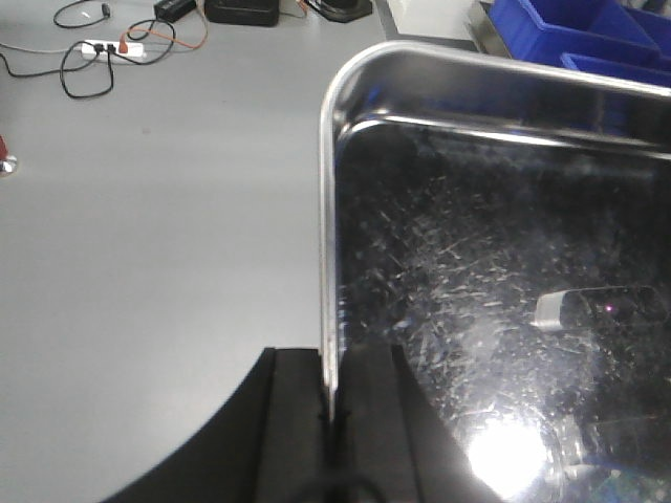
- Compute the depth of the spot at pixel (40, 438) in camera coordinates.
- 43.1 inches.
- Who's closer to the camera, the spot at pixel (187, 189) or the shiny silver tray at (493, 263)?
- The shiny silver tray at (493, 263).
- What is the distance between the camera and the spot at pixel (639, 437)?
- 8.4 inches.
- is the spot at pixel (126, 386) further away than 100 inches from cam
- No.
